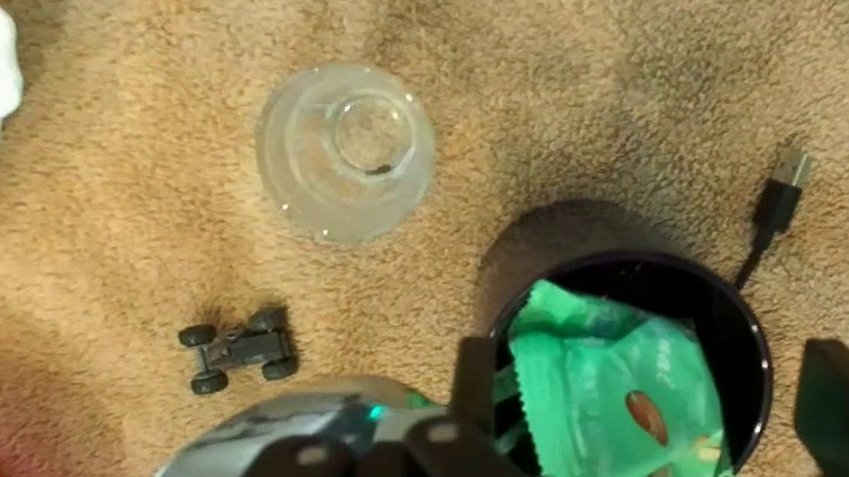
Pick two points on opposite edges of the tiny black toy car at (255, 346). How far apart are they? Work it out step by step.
Real span ≈ 3.4 cm
Opposite edges: (198, 360), (291, 338)
Span in pixels = √((291 − 198)² + (360 − 338)²) = 96 px
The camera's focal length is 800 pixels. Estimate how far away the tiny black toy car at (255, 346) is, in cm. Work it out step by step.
Depth = focal length × real span / span in pixels = 800 × 3.4 / 96 = 28.3 cm
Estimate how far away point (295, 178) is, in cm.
25.0
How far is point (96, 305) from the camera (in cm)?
29.7
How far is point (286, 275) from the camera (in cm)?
29.5
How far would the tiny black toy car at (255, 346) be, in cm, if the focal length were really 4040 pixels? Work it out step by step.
Depth = focal length × real span / span in pixels = 4040 × 3.4 / 96 = 143.1 cm
